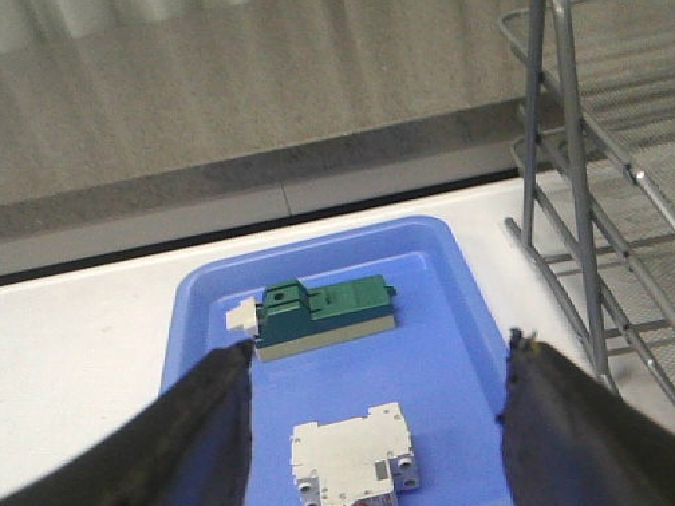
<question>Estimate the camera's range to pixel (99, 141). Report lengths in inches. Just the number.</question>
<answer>30.7</answer>
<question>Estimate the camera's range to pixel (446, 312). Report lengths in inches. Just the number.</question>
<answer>21.9</answer>
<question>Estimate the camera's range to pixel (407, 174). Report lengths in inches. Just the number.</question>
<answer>28.0</answer>
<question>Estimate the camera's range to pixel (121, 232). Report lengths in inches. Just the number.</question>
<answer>28.6</answer>
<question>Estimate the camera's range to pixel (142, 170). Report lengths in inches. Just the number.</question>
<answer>27.2</answer>
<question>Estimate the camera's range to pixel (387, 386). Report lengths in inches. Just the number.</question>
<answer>19.9</answer>
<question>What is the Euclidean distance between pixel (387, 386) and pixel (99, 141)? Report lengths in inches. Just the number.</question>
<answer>18.8</answer>
